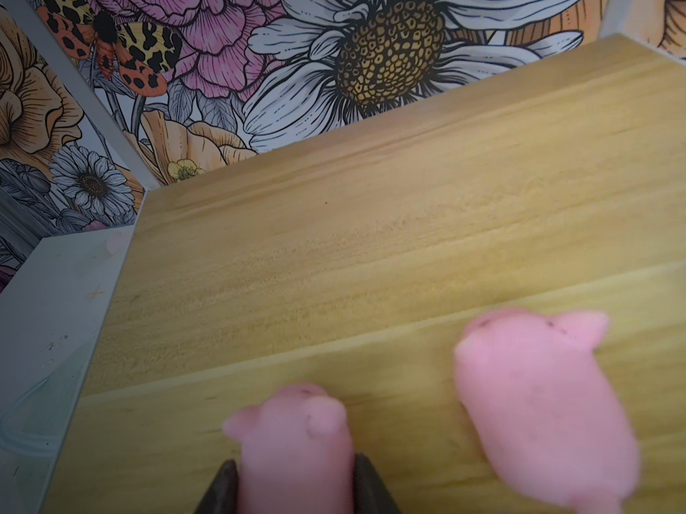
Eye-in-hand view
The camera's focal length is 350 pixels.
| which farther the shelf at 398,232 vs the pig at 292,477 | shelf |
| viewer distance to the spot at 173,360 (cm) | 13.4 |
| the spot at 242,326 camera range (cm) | 13.9 |
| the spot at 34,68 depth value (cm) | 37.1 |
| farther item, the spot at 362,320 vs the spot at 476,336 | spot at 362,320 |
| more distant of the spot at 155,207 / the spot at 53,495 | spot at 155,207 |
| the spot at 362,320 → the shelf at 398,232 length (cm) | 4.4 |
